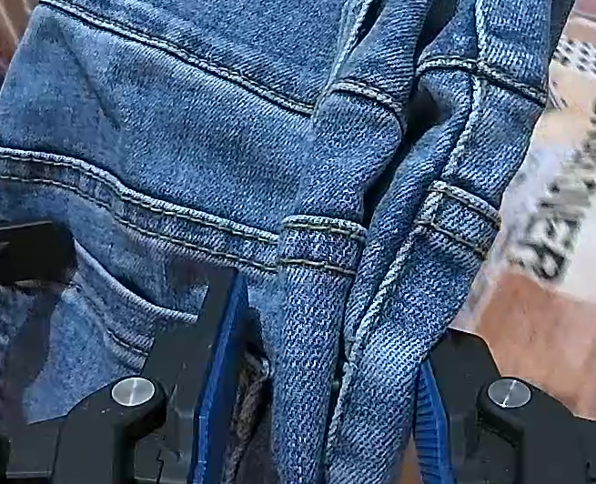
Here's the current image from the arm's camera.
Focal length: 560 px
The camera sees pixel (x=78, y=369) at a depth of 0.160 m.
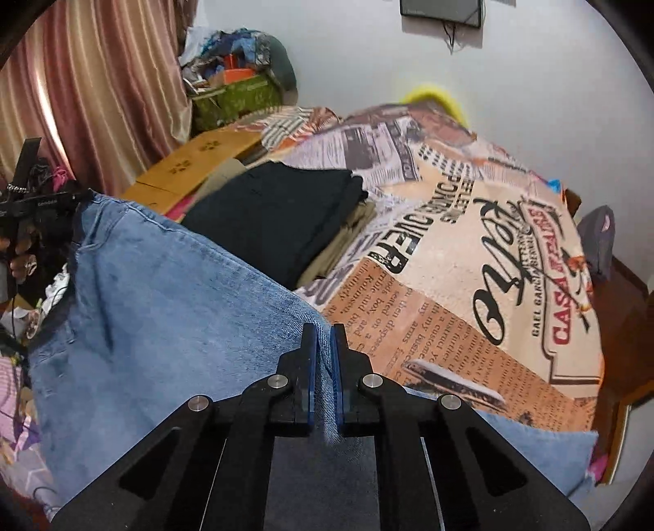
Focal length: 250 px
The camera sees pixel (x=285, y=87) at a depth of 1.351 m.
